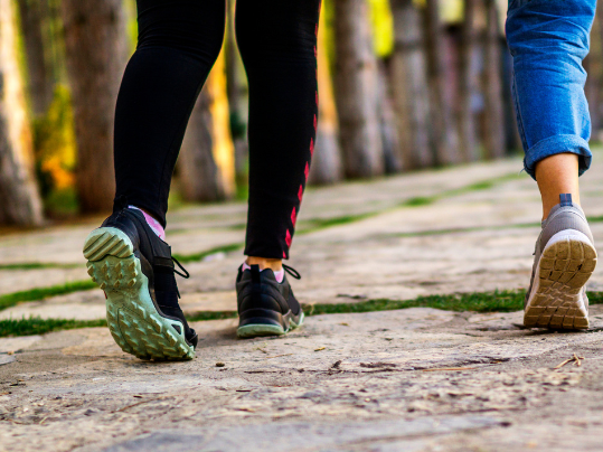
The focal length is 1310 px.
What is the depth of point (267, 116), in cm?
226.5
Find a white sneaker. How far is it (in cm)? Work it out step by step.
Location: (562, 270)
Edges: (553, 328), (571, 197)
Span in pixels = √((571 - 553)² + (328 - 197)²) = 132 px
True span ≈ 20.9 cm
Depth = focal length × true span / span in pixels = 1310 × 20.9 / 132 = 207.4 cm
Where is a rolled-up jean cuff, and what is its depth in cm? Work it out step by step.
Location: (558, 149)
Edges: (525, 156), (589, 149)
Span in pixels = √((589 - 525)² + (156 - 149)²) = 64 px
True span ≈ 10.5 cm
Depth = focal length × true span / span in pixels = 1310 × 10.5 / 64 = 214.9 cm
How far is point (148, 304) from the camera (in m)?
2.06
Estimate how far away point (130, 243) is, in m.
2.01
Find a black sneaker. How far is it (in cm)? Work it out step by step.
Location: (139, 288)
Edges: (110, 216), (168, 358)
Span in pixels = √((168 - 110)² + (358 - 216)²) = 153 px
True span ≈ 24.0 cm
Depth = focal length × true span / span in pixels = 1310 × 24.0 / 153 = 205.5 cm
